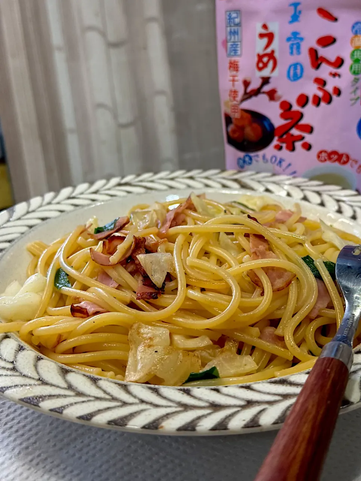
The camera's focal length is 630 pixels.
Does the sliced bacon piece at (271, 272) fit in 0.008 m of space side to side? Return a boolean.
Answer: False
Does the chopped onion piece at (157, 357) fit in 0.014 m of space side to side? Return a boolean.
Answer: False
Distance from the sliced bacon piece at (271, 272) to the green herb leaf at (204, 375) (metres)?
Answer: 0.076
